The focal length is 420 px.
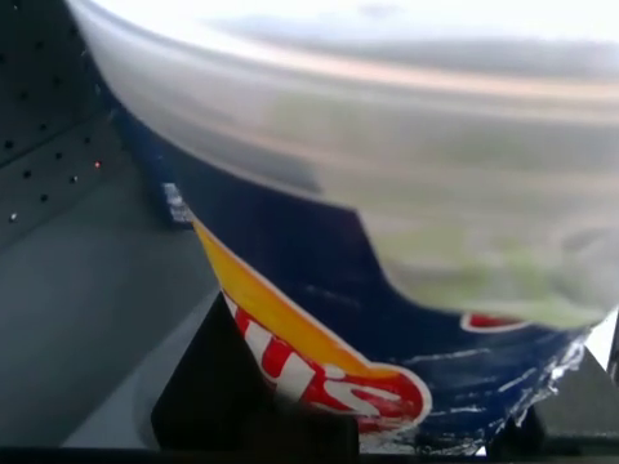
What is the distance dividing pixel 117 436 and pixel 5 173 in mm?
196

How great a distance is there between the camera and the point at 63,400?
0.787 ft

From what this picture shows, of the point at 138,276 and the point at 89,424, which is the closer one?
the point at 89,424

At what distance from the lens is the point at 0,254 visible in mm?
319

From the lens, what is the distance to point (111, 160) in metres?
0.363

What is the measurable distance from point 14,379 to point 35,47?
206 mm

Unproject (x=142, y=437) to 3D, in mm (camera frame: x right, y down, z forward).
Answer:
(-87, 108, 225)

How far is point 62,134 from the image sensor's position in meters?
0.320

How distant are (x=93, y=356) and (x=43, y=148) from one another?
15.6cm

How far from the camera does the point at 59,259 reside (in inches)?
12.46

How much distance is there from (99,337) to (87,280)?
0.053 meters

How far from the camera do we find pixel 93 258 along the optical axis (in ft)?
1.043

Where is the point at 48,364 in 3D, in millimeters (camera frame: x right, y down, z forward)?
(-154, 78, 257)

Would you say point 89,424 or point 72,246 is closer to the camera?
point 89,424

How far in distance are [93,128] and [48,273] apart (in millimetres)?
116

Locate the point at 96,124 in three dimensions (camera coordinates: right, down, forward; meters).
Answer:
(-0.165, -0.084, 0.338)

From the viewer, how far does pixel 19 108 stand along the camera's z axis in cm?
28.8

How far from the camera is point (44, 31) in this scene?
0.281m

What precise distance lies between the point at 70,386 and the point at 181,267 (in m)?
0.101

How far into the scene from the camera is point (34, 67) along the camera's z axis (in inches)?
11.20
